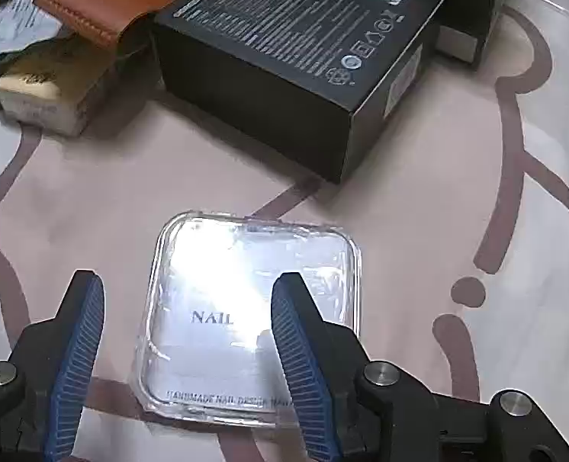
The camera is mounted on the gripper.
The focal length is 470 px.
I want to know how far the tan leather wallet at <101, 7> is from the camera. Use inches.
Roughly 6.3 in

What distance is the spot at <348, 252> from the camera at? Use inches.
Roughly 6.6 in

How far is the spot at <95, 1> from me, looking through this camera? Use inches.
Roughly 6.4 in

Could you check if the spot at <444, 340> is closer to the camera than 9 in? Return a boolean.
True

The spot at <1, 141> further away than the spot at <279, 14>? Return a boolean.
True

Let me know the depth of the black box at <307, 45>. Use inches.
Roughly 6.5 in

